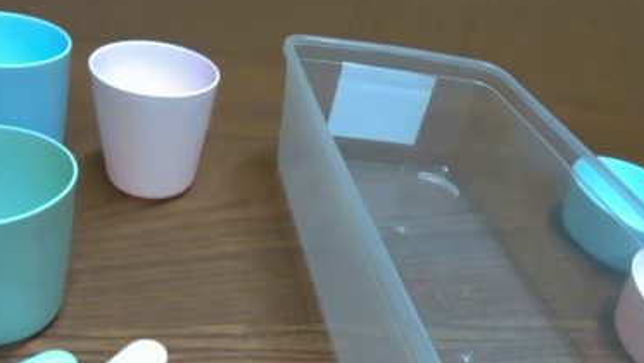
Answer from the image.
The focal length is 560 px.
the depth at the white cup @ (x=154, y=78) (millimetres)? 373
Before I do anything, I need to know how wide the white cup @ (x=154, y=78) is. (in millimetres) 63
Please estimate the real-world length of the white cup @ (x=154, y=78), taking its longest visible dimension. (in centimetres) 10.2
